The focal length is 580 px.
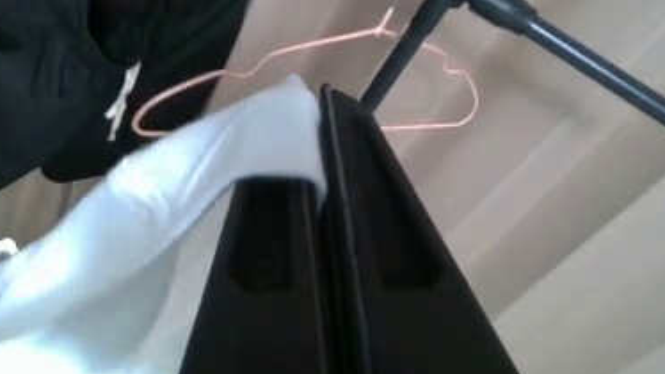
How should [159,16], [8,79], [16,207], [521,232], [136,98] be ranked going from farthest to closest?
[16,207], [521,232], [136,98], [159,16], [8,79]

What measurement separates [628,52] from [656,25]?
42 millimetres

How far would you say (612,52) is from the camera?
0.74m

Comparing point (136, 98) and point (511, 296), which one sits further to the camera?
point (511, 296)

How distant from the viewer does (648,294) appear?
923mm

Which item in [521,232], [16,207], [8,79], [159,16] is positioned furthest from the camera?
[16,207]

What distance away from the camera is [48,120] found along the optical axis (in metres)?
0.68

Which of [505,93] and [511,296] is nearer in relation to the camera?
[505,93]

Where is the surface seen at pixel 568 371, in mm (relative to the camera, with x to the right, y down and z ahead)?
(397, 310, 1063)

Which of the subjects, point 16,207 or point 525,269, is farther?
point 16,207

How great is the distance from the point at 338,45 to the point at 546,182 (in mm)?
360

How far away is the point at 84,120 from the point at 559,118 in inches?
24.86

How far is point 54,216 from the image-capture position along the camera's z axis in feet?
3.87

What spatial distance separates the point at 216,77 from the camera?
0.90m

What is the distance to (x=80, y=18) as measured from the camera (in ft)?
1.83

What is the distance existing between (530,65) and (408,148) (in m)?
0.23

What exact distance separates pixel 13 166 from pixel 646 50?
79.7 centimetres

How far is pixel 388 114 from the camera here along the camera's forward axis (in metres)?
0.88

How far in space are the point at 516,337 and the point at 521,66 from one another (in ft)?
1.62

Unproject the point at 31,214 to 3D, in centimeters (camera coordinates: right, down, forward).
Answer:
(-68.6, 6.5, 126.4)

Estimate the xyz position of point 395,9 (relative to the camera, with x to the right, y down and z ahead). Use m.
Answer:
(0.086, -0.242, 0.786)

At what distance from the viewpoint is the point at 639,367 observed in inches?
39.80

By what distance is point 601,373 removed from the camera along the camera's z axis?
1041mm
